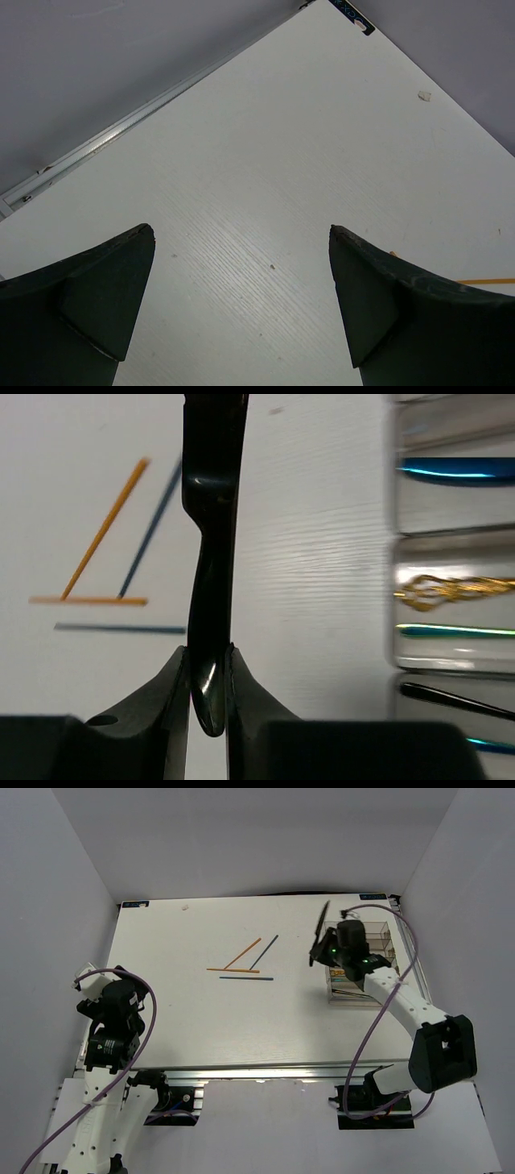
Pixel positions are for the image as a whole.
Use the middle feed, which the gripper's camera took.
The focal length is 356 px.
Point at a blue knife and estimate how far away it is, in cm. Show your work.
Location: (456, 471)
Edge pixels: (456, 457), (456, 486)
Span in pixels = 486 − 457 = 29 px
Real span ≈ 2.0 cm
Distance from the camera = focal length × real span ÷ span in pixels = 356 × 2.0 ÷ 29 = 24.6 cm
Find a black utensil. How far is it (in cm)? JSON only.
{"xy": [212, 530], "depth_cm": 12.2}
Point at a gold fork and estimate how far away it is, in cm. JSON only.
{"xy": [452, 589], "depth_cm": 24.6}
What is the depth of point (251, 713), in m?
0.081
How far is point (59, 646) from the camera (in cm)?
42.9
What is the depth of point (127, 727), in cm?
7.0
